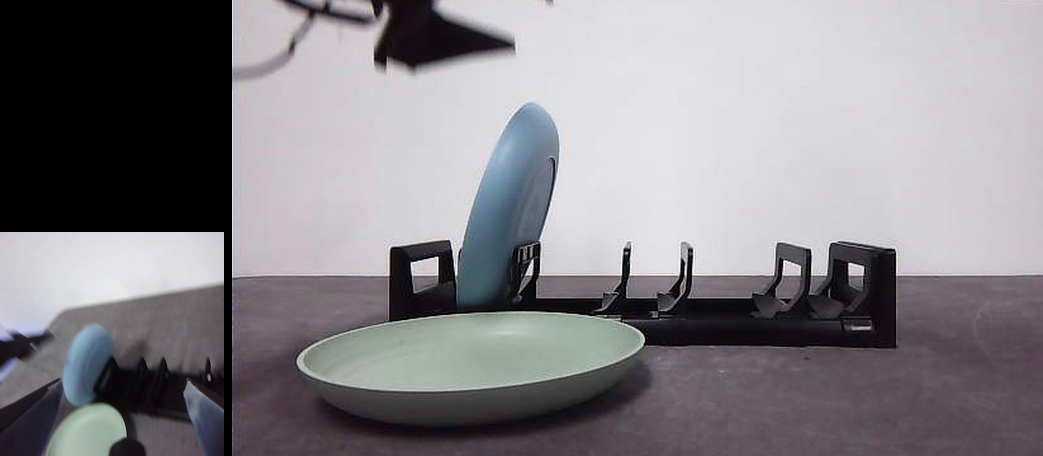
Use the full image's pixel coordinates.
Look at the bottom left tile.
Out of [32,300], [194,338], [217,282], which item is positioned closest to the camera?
[194,338]

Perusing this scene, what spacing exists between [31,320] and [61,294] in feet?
1.217

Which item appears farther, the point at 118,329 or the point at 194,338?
the point at 118,329

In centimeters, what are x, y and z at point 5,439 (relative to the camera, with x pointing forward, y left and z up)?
(7.9, 3.9, -3.5)

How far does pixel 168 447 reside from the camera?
15.95 inches

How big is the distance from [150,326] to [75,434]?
1.283 ft

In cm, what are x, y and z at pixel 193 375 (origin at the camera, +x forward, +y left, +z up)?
(47.5, -18.7, -7.1)

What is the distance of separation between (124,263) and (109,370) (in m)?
0.429

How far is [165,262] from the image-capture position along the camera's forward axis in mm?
704

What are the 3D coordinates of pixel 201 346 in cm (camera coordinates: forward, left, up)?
(53.1, -23.0, -0.8)

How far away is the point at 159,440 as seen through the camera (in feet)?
1.382

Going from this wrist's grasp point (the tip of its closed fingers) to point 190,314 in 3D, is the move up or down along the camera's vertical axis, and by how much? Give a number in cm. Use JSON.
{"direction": "up", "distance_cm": 11.5}

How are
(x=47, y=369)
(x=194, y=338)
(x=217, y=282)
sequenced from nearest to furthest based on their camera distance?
1. (x=194, y=338)
2. (x=217, y=282)
3. (x=47, y=369)

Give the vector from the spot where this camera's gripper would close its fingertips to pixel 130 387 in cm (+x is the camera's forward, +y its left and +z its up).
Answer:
(34.5, -3.5, -7.4)

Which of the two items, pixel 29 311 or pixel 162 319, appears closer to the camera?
pixel 162 319

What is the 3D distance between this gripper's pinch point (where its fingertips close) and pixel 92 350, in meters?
0.332

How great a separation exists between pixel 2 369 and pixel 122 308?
1.826 ft

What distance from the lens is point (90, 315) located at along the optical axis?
0.937 meters

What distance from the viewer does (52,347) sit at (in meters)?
0.876

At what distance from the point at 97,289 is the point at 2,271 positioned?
498 millimetres

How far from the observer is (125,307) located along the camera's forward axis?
2.788 ft

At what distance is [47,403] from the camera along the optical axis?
0.358ft

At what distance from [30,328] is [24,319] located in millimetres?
76

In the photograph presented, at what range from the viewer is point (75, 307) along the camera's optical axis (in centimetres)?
106.8

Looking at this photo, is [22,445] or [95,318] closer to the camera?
[22,445]

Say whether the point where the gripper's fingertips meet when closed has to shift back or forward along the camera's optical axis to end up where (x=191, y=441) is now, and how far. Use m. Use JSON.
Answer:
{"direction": "forward", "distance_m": 0.258}

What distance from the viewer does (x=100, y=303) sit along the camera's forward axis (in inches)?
38.35
